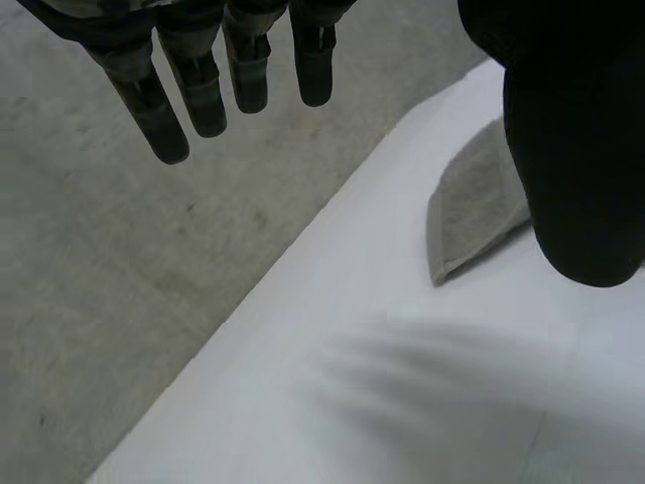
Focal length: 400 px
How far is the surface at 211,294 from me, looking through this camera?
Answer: ~64.2cm
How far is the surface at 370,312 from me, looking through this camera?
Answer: ~33.1cm
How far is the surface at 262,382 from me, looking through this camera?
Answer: ~37.2cm
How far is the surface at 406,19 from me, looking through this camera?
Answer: ~92.9cm
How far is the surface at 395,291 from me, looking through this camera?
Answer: ~32.9cm
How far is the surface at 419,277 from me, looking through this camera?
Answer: ~32.0cm
